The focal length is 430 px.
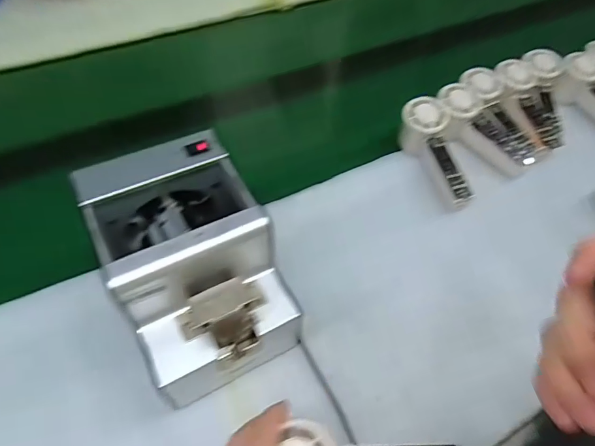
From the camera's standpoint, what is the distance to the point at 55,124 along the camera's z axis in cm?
79.1

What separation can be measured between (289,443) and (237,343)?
89mm

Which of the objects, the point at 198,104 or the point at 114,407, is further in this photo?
the point at 198,104

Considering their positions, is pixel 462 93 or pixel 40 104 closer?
pixel 462 93

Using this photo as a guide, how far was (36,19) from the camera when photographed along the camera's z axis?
77.4 centimetres

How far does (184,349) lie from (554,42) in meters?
1.166

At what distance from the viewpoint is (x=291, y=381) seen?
409 millimetres

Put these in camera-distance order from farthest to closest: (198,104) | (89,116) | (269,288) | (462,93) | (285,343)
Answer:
(198,104) → (89,116) → (462,93) → (285,343) → (269,288)

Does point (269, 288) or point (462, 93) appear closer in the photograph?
point (269, 288)

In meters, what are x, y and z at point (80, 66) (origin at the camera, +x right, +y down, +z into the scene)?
(-0.394, -0.285, 0.815)

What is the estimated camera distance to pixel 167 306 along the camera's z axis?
0.363 meters

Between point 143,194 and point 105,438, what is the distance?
0.216 m

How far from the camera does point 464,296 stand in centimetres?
44.8

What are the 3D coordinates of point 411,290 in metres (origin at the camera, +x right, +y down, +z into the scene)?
(0.128, 0.076, 0.470)

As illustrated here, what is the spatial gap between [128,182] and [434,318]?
0.327 metres

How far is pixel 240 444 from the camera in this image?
28.7 centimetres

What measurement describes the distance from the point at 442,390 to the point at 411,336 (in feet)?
0.200

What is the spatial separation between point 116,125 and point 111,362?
1.827 ft

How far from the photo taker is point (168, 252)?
32.7 centimetres

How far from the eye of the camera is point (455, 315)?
441mm

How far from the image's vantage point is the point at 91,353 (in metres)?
0.416

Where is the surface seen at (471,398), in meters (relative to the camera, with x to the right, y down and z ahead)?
(0.173, 0.174, 0.413)

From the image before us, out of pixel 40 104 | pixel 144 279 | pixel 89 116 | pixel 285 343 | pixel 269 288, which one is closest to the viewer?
pixel 144 279
